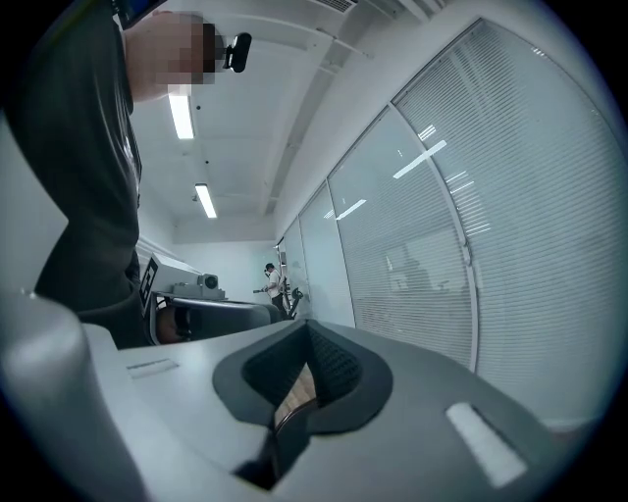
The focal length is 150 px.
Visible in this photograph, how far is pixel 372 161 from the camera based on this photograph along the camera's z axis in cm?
116.4

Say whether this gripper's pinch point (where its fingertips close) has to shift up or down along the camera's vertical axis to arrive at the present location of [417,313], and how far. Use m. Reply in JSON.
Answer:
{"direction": "down", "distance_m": 0.413}

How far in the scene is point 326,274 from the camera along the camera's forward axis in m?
2.025

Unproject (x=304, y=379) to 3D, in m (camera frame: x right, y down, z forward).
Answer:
(-0.093, 1.610, 1.477)

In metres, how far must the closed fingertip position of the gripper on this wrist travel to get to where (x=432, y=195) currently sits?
1.096

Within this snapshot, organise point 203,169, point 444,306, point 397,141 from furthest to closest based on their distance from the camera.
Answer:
point 203,169
point 397,141
point 444,306

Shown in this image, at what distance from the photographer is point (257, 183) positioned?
10.494ft

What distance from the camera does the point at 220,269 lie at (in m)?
3.631

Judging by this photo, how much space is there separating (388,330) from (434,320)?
1.479 ft

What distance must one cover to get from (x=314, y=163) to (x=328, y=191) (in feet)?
2.002

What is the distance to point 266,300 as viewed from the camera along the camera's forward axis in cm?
392.6

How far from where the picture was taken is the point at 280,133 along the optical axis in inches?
80.22

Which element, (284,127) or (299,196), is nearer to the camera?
(284,127)

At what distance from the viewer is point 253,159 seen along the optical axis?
99.55 inches

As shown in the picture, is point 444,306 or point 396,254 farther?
point 396,254

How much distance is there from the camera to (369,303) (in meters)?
1.333

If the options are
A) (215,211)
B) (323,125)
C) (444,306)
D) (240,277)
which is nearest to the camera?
(444,306)

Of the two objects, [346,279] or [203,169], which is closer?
[346,279]

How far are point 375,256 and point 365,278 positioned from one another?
0.256 metres

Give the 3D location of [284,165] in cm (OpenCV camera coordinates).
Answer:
(-58.3, -175.1, 280.5)

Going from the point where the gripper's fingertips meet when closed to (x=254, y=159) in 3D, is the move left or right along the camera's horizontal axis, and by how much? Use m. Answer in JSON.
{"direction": "left", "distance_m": 1.123}

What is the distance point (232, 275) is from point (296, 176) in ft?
9.871

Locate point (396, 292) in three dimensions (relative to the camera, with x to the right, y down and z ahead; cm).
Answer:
(67.5, 34.5, 106.3)

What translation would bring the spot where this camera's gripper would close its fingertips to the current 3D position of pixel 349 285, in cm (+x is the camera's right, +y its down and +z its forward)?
(42.4, 35.1, 148.4)

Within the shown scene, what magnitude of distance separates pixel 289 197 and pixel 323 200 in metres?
1.305

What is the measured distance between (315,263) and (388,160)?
5.512 feet

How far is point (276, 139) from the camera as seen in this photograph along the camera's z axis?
2.181 metres
